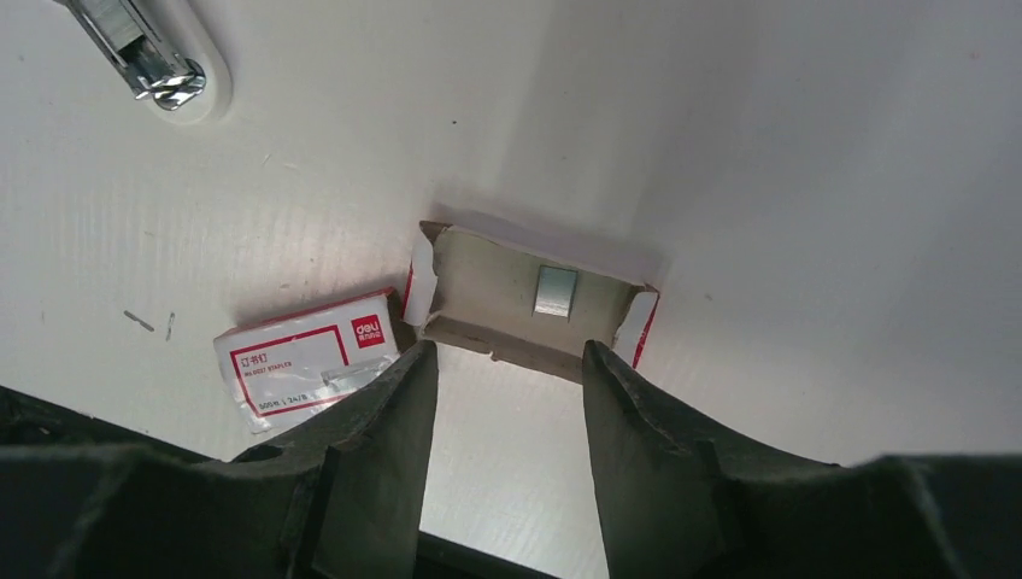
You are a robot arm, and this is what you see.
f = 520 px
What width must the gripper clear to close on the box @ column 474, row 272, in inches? Around 1.7 inches, I'd say.
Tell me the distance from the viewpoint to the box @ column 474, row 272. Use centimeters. Looks like 17.5 centimeters.
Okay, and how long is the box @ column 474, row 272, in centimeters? Around 8.0 centimeters, longest side.
